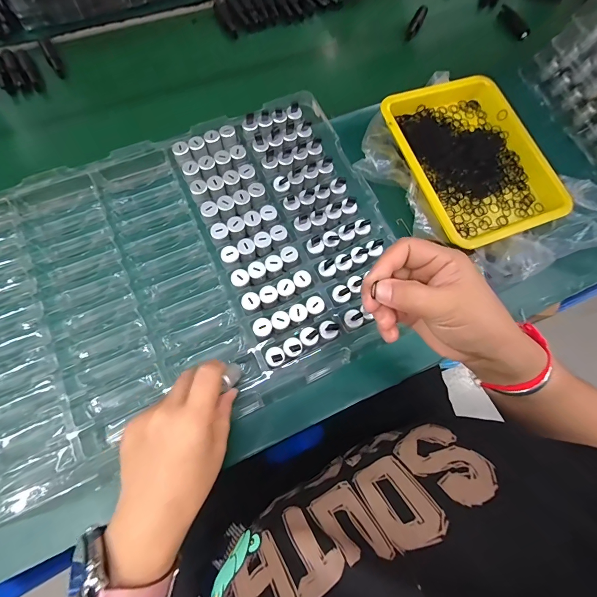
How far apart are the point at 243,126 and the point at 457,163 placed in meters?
0.271

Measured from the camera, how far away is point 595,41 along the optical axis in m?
0.425

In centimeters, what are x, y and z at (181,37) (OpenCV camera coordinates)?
(-19.3, -43.1, 51.8)

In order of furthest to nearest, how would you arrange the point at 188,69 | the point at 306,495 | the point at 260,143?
the point at 188,69, the point at 260,143, the point at 306,495

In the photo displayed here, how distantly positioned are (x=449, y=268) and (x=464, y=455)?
12.5 centimetres

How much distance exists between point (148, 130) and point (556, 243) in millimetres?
650

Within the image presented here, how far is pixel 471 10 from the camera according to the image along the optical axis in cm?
58.3

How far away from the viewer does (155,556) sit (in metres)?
0.218

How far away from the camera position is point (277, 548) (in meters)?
0.210

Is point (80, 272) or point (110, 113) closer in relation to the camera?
point (80, 272)

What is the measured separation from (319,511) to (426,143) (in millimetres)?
409

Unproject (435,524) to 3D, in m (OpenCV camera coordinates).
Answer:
(0.080, 0.132, 0.201)

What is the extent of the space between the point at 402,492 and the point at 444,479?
1.11 inches

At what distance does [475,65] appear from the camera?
59.0cm

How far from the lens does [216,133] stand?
0.392m

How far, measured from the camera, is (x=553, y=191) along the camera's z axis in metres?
0.409

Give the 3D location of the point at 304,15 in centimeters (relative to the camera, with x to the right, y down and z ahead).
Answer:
(0.9, -46.9, 52.5)

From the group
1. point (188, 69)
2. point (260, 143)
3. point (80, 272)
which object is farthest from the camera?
point (188, 69)

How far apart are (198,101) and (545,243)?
0.599 metres

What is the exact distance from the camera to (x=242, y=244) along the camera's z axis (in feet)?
1.171

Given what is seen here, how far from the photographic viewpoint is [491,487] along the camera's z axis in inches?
8.05

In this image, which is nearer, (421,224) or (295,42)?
(421,224)
